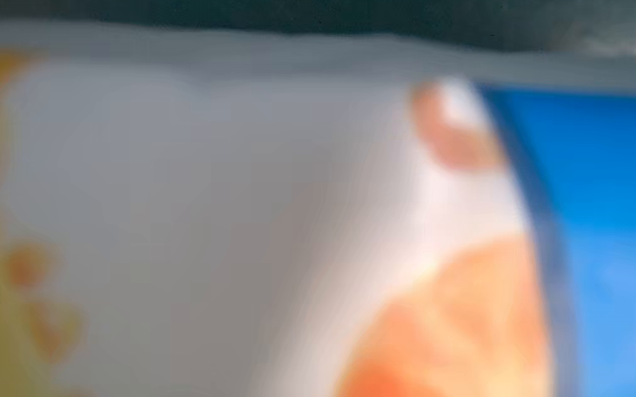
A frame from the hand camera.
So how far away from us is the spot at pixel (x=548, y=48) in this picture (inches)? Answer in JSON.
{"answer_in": 3.3}
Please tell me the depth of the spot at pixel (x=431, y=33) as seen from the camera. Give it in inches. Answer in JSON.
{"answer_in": 3.4}
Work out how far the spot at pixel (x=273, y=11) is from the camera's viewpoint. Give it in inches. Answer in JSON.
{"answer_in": 3.5}
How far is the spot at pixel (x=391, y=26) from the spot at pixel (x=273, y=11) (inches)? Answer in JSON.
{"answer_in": 0.9}
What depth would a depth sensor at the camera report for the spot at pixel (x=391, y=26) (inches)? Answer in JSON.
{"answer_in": 3.4}
